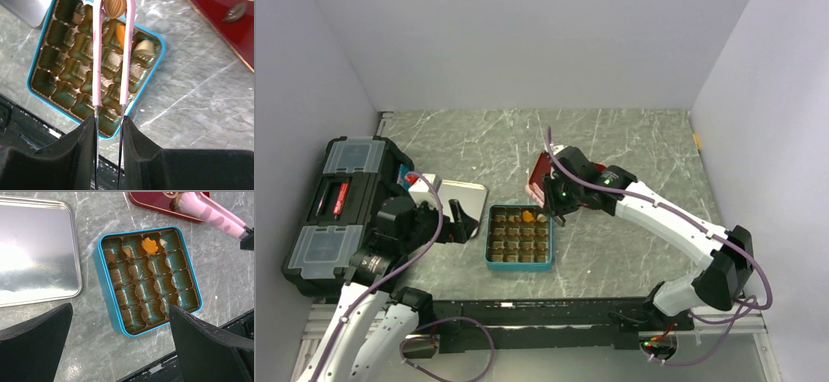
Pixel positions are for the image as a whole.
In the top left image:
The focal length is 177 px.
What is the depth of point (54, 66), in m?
0.333
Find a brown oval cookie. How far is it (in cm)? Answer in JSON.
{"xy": [115, 8], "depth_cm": 14.1}
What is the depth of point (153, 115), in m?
0.321
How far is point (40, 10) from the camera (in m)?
0.327
